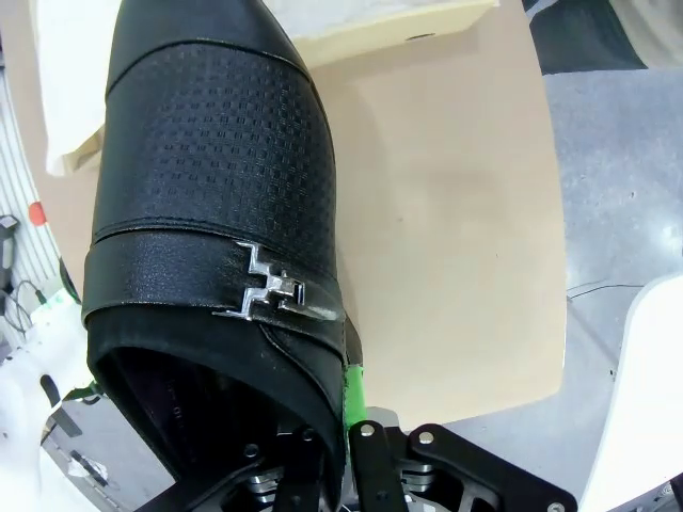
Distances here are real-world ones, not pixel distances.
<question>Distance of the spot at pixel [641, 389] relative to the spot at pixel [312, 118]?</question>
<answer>roughly 59.8 centimeters</answer>
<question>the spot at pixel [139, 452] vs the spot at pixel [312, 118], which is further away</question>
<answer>the spot at pixel [139, 452]</answer>
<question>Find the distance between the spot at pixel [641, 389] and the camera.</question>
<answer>roughly 43.0 centimeters</answer>
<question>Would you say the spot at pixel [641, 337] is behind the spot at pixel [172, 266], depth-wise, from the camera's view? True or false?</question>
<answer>true</answer>
